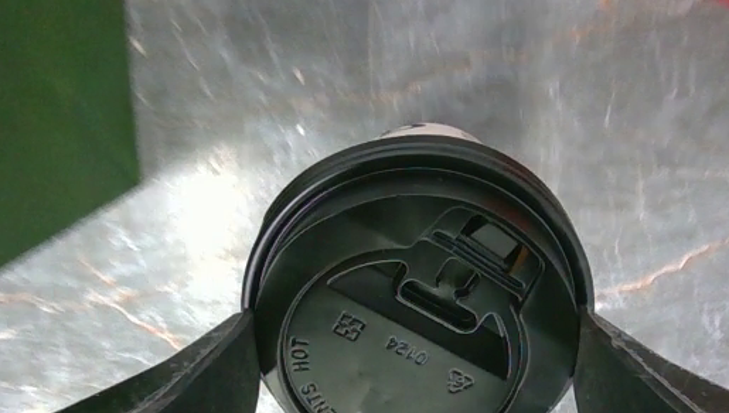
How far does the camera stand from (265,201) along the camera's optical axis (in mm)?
305

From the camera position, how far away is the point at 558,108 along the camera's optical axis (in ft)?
0.909

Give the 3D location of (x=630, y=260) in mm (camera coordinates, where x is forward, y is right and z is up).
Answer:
(292, 133, -27)

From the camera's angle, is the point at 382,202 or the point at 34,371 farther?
the point at 34,371

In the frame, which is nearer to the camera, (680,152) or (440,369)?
(440,369)

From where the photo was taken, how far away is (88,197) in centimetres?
25.9

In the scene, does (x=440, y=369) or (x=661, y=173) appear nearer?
(x=440, y=369)

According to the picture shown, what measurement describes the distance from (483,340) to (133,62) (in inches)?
8.86

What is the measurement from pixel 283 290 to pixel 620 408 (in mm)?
75

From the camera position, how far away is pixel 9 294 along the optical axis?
0.335m

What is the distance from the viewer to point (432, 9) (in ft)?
0.893

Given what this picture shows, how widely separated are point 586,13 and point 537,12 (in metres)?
0.022

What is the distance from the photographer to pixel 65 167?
244 millimetres

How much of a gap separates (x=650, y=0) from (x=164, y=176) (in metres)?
0.236

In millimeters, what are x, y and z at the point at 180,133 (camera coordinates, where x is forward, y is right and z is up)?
(300, -85, 33)

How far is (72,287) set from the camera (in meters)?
0.330

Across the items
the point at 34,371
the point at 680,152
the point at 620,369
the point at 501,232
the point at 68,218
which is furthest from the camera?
the point at 34,371

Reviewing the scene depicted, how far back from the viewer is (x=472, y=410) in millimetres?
142

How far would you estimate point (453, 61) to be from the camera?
27.7cm

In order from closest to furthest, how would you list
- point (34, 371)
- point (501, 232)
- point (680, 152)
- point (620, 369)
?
point (620, 369)
point (501, 232)
point (680, 152)
point (34, 371)

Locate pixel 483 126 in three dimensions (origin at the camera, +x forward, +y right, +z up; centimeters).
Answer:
(28.3, 5.6, 3.7)

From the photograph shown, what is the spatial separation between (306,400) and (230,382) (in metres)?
0.033
